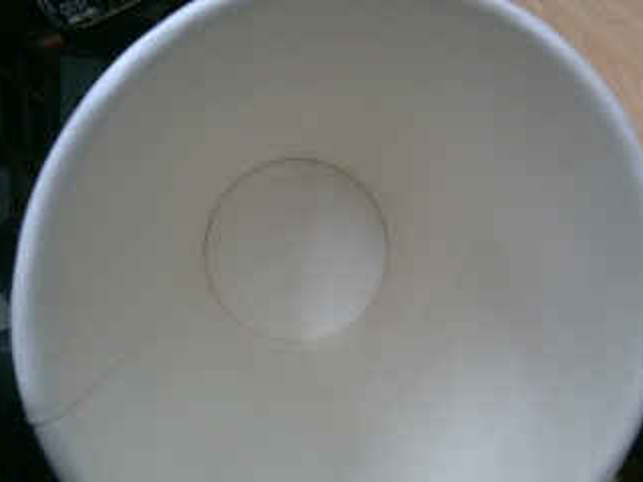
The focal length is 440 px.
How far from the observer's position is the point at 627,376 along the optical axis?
0.065 metres

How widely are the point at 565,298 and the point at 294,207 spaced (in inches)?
2.74

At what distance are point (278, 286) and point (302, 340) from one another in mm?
17

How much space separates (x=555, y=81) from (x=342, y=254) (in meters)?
0.073

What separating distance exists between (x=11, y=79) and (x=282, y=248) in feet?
0.267

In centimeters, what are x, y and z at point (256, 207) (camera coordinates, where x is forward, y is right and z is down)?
(11.7, -1.8, -0.9)

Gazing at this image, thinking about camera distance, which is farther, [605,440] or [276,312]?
[276,312]

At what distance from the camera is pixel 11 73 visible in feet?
0.352

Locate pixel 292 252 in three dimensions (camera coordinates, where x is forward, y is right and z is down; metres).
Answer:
(0.124, -0.008, 0.003)

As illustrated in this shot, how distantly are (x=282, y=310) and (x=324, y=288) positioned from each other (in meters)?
0.014

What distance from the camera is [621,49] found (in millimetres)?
313

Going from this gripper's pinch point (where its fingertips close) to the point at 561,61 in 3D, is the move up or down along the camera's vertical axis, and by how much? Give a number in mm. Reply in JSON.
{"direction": "up", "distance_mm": 33}

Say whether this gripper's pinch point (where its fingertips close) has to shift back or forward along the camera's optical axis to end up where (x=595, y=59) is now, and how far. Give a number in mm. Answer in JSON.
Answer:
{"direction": "forward", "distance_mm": 196}

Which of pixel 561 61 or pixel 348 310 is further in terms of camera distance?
pixel 348 310

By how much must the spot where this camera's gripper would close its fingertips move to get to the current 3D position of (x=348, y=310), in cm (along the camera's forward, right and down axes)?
(1.4, 0.2, 1.4)

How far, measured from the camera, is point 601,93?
0.066 meters

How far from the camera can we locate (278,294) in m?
0.125

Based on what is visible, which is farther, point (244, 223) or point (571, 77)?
point (244, 223)

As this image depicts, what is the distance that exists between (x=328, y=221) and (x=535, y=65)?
69 mm

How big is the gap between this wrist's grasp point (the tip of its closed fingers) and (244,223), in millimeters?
29

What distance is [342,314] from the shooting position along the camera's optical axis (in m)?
0.127

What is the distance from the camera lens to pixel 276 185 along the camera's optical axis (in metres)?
0.117

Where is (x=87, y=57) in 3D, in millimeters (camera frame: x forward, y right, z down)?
(116, -64, -50)

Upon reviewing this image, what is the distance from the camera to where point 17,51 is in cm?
10.9

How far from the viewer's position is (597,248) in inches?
2.74
